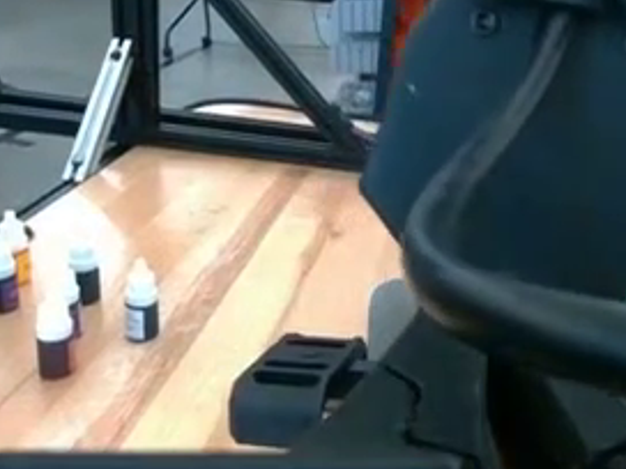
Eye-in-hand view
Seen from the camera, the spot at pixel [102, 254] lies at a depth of 562mm.
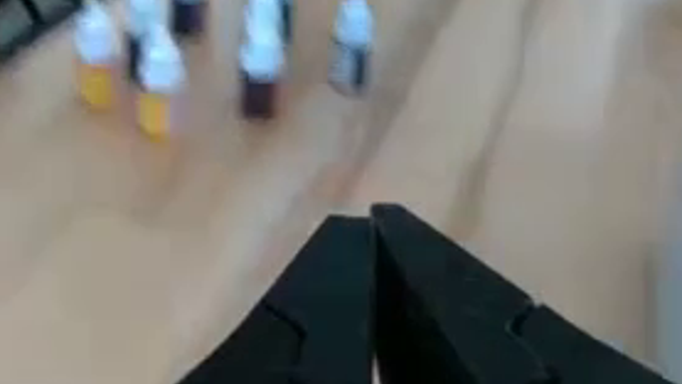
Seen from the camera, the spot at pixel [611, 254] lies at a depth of 319mm.
